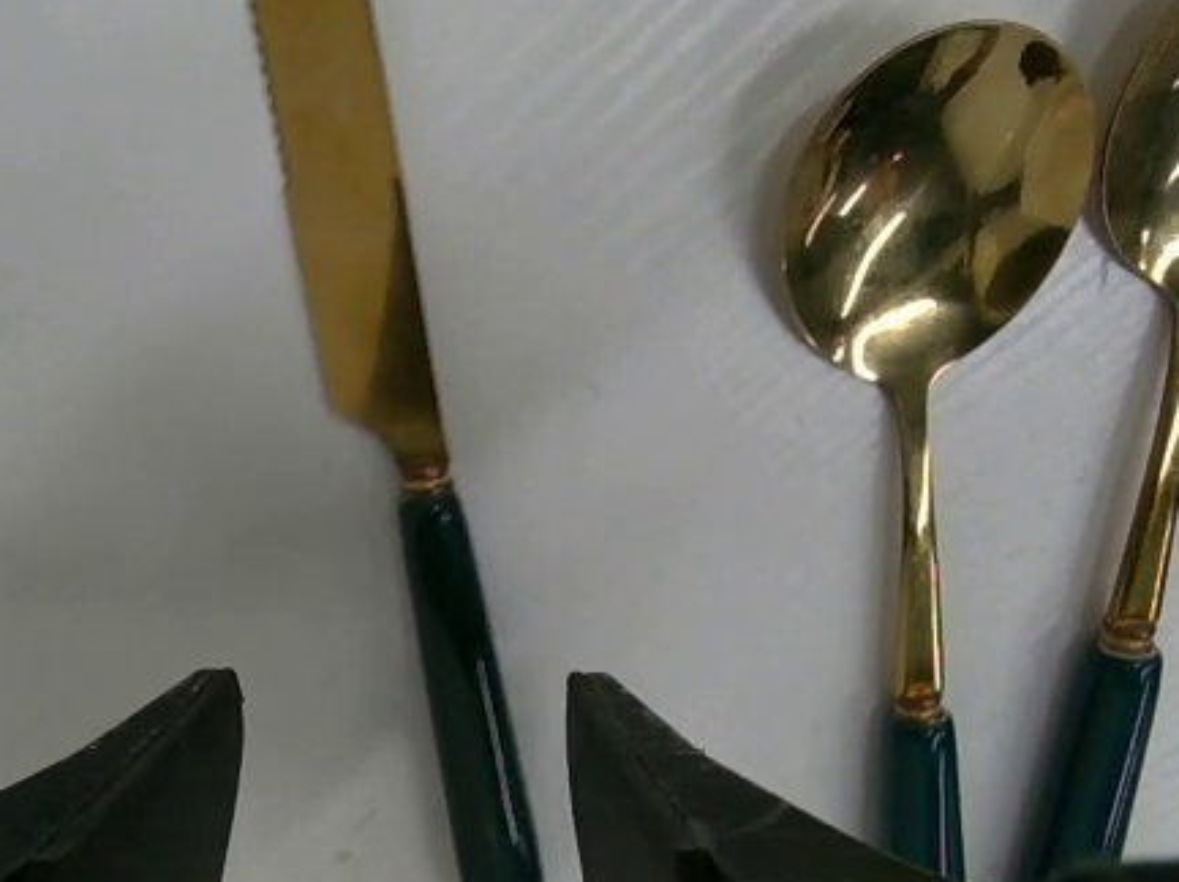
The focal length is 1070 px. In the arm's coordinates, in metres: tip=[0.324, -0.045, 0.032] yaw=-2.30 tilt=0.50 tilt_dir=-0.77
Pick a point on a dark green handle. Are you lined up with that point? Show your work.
Dark green handle: at (464, 673)
Spot straight below the gripper: (398, 632)
Offset right in the image ≈ 0.010 m
Offset up in the image ≈ -0.006 m
Image right, in the arm's axes = (cos(yaw), sin(yaw)) = (cos(-2.30), sin(-2.30)) = (-0.666, -0.746)
Image up, in the arm's axes = (-sin(yaw), cos(yaw)) = (0.746, -0.666)
Move = offset right × image right + offset up × image up = 0.010 × (-0.666, -0.746) + (-0.006) × (0.746, -0.666) = (-0.011, -0.003) m
Target = tip + move = (0.324, -0.045) + (-0.011, -0.003) = (0.313, -0.048) m
Distance to move = √((-0.011)² + (-0.003)²) = 0.011 m
Lined up (within 0.02 m)? 0.011 < 0.02, so yes
